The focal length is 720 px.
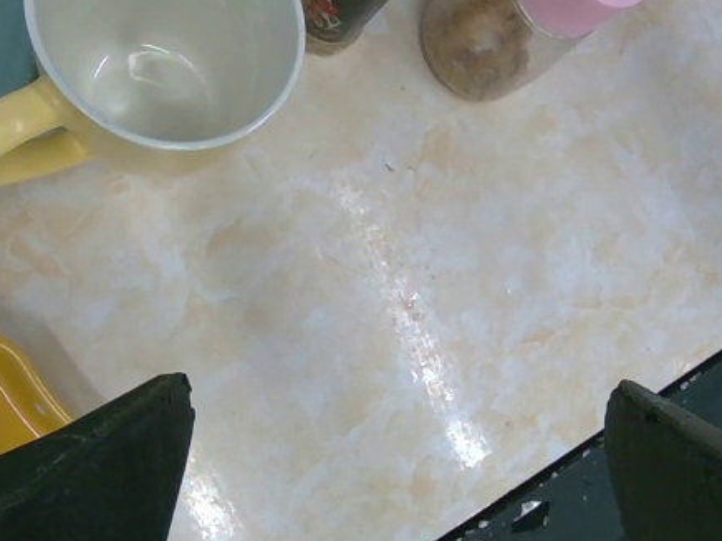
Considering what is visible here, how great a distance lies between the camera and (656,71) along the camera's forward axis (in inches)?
16.18

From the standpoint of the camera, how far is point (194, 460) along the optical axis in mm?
314

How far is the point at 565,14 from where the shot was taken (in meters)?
0.28

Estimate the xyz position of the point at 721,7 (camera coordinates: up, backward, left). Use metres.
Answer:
(0.160, -0.430, -0.219)

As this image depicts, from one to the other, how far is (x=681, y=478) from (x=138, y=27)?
26.9 cm

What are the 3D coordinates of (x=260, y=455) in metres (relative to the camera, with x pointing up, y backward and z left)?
(-0.085, -0.324, 0.045)

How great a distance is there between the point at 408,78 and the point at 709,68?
0.20 m

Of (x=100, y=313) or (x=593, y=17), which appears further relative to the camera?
(x=100, y=313)

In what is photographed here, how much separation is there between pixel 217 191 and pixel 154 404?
0.667 feet

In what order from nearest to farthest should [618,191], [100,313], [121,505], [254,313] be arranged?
[121,505]
[100,313]
[254,313]
[618,191]

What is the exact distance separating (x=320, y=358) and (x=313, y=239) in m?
0.06

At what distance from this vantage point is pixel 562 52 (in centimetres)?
31.2

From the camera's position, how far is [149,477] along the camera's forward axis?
0.418 feet

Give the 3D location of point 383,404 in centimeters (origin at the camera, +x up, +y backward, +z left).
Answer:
(-6.5, -34.5, -1.1)

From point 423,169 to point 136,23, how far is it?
0.14 m

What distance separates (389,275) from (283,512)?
122 mm

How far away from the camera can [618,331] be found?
1.293ft

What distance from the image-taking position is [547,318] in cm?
37.9

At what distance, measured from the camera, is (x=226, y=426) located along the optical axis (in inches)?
12.58

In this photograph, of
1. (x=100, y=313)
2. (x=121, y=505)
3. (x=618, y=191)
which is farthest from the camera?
(x=618, y=191)

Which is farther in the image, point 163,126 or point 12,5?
point 163,126

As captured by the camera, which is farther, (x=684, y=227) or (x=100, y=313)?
(x=684, y=227)

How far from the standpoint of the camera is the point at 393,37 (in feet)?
1.17
